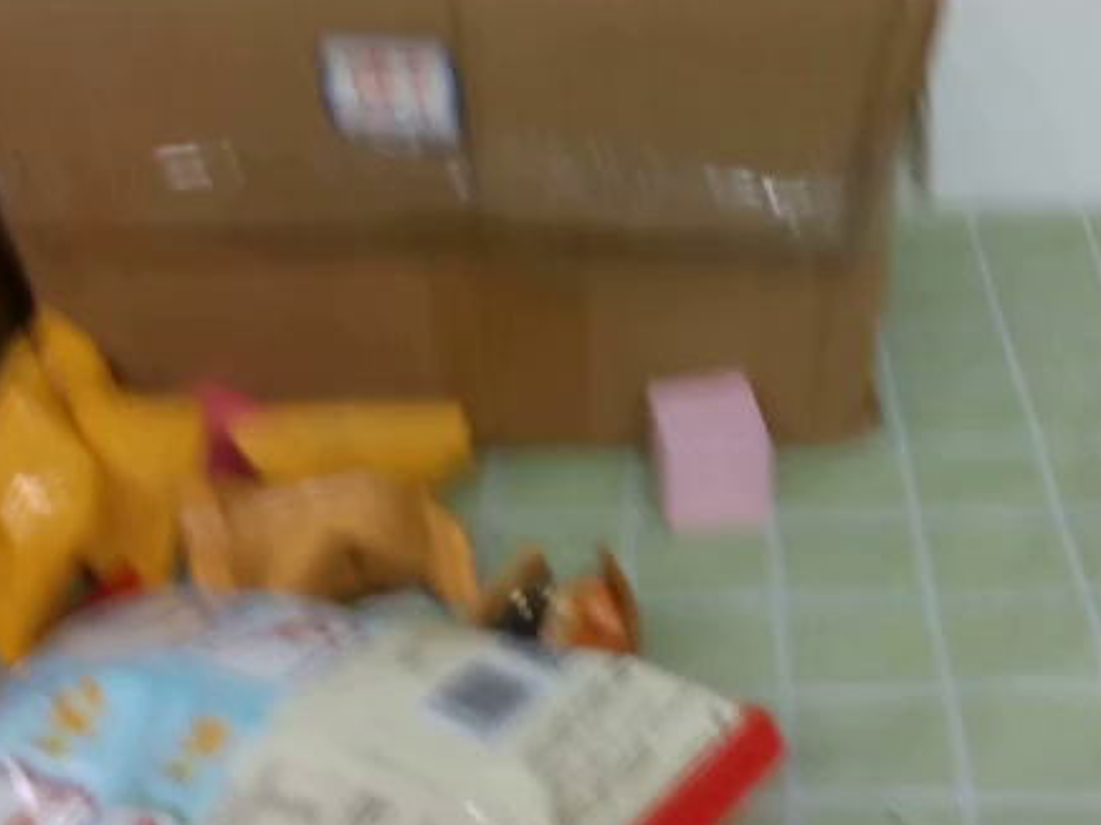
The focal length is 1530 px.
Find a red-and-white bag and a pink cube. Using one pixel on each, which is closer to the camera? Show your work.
Red-and-white bag: pixel (277, 821), depth ≈ 35.4 cm
Pink cube: pixel (709, 451), depth ≈ 51.3 cm
Comparison: 35.4 < 51.3
Closer to the camera: red-and-white bag
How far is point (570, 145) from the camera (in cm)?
46.4
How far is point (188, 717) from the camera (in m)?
0.369
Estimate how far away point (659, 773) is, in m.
0.388
